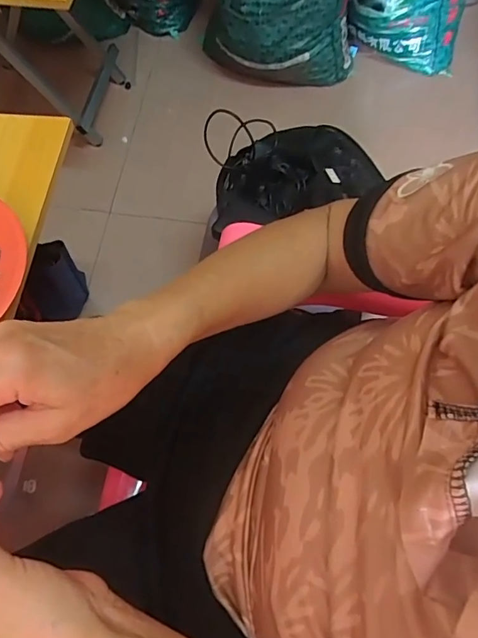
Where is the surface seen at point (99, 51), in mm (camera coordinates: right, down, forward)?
(-361, -673, 1099)

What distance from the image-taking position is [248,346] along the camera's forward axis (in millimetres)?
494

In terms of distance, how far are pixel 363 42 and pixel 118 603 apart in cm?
127.2

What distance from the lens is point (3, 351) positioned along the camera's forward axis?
22.2 cm

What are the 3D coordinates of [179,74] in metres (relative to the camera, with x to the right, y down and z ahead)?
(-0.166, -0.638, 1.165)

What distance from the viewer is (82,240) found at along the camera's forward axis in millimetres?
1038

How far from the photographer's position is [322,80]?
1.16 meters

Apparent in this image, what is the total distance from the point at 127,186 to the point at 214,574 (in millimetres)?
918

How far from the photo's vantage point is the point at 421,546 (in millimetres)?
234

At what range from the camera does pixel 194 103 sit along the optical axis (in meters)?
1.16

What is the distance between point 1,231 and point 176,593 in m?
0.39

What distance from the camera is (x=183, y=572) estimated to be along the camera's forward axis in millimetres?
455

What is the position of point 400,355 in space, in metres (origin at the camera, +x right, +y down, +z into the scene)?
(0.095, 0.020, 0.309)

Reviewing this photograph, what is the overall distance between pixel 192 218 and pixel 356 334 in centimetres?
75.8

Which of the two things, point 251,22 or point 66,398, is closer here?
point 66,398

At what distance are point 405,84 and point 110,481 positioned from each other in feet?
3.93

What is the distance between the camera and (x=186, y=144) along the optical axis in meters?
1.16

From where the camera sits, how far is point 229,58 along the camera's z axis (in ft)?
3.66

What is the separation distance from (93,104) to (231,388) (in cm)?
88.6
